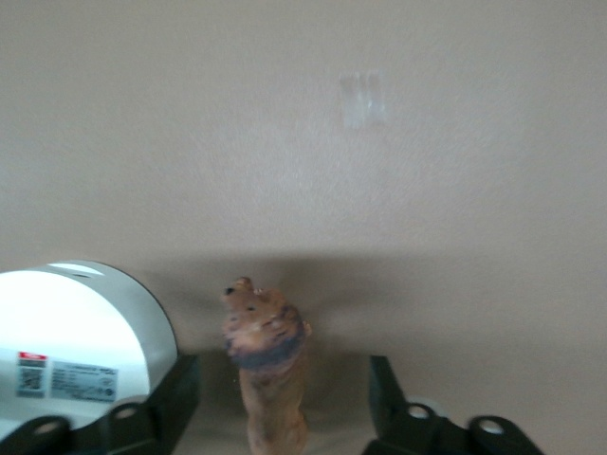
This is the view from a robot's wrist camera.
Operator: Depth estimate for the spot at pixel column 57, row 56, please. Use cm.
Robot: 20.5
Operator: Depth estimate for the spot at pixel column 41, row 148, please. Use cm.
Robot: 20.8
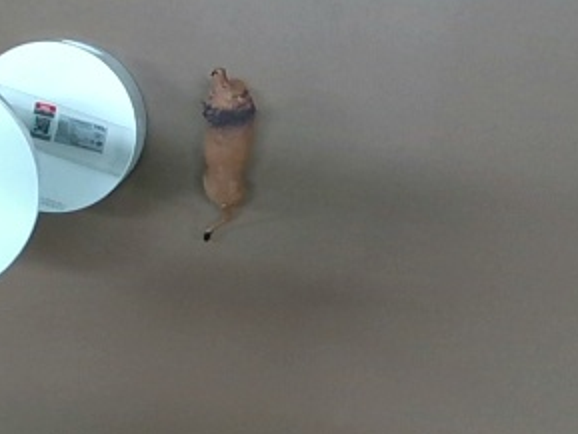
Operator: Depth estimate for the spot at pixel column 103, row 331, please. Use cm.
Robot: 58.7
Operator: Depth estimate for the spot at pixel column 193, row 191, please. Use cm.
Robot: 55.9
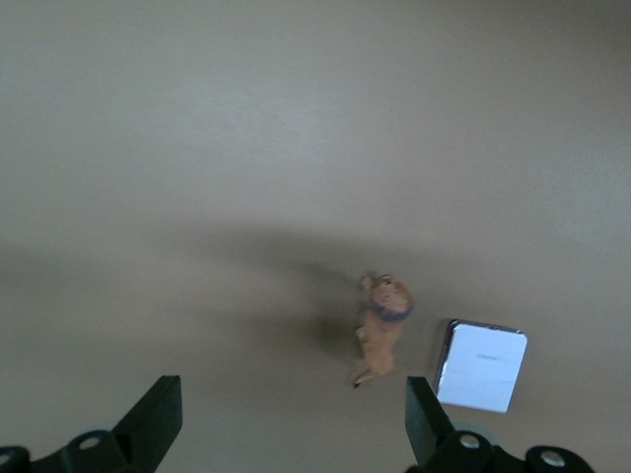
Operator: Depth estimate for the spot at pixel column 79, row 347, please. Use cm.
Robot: 36.3
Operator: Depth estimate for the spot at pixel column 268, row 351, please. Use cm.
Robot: 37.5
